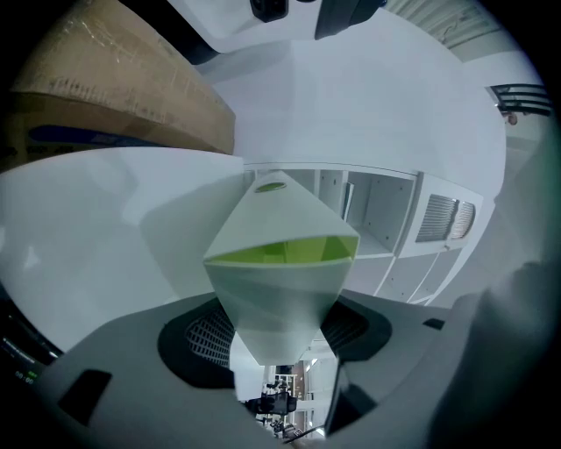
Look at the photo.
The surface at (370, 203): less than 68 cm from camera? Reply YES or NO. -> YES.
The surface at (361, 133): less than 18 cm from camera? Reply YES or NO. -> NO.
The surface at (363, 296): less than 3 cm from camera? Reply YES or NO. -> NO.
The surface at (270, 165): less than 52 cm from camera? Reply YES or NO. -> YES.
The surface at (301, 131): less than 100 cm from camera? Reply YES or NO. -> YES.
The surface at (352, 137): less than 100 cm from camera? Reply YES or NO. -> YES.
